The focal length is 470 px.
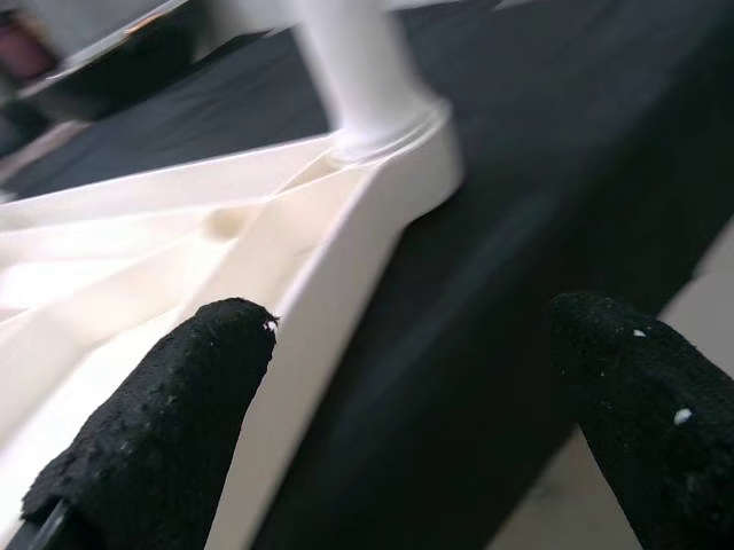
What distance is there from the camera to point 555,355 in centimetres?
10.2

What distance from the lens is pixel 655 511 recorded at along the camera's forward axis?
6.7cm

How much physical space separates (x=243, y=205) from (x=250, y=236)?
2.5cm

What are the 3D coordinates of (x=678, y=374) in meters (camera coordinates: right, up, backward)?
(0.044, -0.014, -0.067)

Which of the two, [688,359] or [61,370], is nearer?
[688,359]

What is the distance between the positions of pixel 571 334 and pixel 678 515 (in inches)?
1.38

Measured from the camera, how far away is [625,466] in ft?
0.244

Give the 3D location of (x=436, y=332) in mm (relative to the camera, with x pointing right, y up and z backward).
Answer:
(23, -20, -162)

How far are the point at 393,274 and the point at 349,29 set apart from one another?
0.322 feet

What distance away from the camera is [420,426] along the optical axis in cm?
15.0

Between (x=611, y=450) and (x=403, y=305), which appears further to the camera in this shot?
(x=403, y=305)

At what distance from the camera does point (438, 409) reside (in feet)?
0.502

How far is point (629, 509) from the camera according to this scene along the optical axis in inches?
2.86

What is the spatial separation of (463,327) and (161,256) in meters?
0.144

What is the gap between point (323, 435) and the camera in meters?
0.146

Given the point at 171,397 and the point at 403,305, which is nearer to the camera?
the point at 171,397

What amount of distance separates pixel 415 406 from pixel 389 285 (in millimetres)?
53

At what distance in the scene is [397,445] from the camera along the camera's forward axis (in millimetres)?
146

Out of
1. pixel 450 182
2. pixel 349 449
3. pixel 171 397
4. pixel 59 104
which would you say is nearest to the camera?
pixel 171 397

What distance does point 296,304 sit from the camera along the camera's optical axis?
6.08 inches

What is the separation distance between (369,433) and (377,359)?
2.6 centimetres

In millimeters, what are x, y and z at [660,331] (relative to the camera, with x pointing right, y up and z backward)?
(48, -9, -77)

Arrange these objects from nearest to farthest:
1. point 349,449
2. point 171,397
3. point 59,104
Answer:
1. point 171,397
2. point 349,449
3. point 59,104
